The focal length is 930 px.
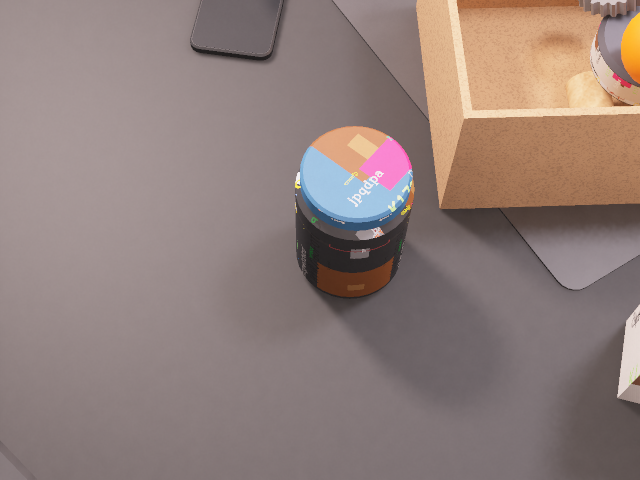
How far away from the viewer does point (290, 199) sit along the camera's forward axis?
0.711 meters

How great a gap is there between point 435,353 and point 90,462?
0.246 m

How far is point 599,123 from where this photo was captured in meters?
0.612

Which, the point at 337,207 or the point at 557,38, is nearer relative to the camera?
the point at 337,207

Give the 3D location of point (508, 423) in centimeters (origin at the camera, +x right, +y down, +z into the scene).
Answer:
(12.8, 12.5, 63.2)

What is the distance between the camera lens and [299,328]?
2.172ft

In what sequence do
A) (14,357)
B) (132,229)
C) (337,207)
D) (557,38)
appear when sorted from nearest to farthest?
(337,207), (14,357), (132,229), (557,38)

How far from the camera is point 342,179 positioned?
0.583 metres

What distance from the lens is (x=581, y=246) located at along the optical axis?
2.276 feet

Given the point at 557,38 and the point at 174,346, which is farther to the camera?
the point at 557,38

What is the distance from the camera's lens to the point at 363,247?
23.45 inches

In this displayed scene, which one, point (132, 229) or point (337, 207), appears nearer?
point (337, 207)

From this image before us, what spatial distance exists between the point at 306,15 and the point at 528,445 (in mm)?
401

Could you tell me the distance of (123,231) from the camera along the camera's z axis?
69.6cm

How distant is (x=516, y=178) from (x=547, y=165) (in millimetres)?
25

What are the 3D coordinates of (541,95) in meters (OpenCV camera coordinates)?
(0.180, -0.117, 0.753)

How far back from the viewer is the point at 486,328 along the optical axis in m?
0.664

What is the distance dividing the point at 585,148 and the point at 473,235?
108mm

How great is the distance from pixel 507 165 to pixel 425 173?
0.280 ft

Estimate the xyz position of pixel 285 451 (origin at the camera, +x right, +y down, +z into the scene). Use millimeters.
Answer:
(-23, 142, 621)

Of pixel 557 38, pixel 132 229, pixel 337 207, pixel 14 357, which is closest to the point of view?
pixel 337 207

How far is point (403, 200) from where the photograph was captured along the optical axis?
1.899 feet

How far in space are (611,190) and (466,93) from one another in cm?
15.8
